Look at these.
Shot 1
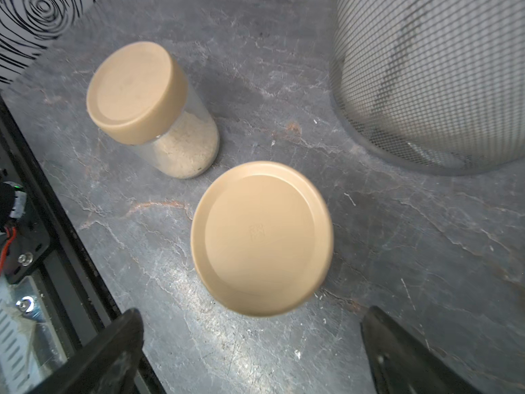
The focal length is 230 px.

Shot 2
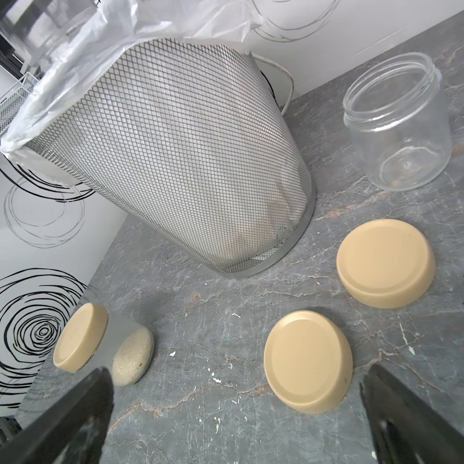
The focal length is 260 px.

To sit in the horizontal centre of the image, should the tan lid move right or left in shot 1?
right
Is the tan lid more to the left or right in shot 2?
right
